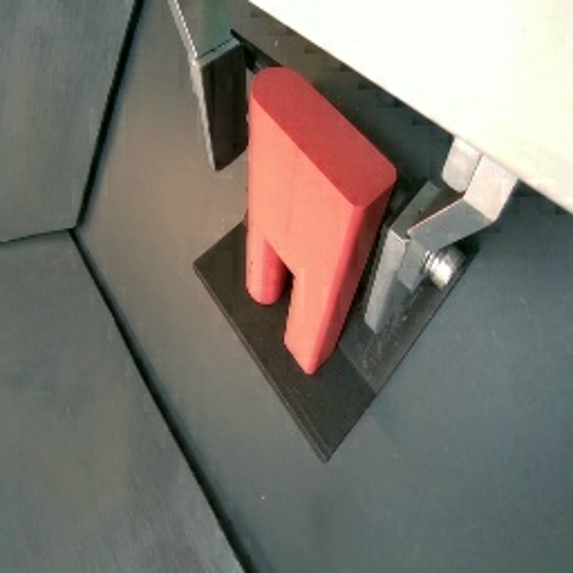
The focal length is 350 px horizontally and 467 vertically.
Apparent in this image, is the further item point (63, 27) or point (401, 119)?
point (63, 27)

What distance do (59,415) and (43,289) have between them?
0.103 metres

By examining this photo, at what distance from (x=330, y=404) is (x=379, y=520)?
0.214ft

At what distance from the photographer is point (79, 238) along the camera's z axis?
0.366 metres

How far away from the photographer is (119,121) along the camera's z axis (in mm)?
313

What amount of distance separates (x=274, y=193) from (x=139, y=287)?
0.691ft

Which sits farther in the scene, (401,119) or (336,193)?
(401,119)

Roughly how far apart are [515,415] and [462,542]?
0.060 m

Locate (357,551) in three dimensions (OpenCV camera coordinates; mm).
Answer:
(47, 123, 214)

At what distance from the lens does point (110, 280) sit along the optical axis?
0.339 metres

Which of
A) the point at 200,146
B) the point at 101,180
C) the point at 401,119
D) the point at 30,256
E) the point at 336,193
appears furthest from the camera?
the point at 30,256

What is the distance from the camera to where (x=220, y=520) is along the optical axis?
27.6 cm

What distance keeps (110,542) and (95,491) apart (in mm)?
33

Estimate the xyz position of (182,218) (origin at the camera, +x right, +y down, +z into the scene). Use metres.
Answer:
(-0.078, -0.041, 0.277)

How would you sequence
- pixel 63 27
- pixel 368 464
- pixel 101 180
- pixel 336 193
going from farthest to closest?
pixel 101 180 > pixel 63 27 > pixel 368 464 > pixel 336 193

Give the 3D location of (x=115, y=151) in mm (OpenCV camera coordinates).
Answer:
(-152, -93, 319)

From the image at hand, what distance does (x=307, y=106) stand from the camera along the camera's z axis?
13.1cm

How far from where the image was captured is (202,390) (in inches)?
10.97

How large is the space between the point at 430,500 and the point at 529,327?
3.34 inches

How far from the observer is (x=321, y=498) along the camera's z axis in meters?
0.225

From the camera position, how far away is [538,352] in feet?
0.516

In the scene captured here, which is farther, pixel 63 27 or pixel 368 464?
pixel 63 27

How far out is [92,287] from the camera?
34.4 cm
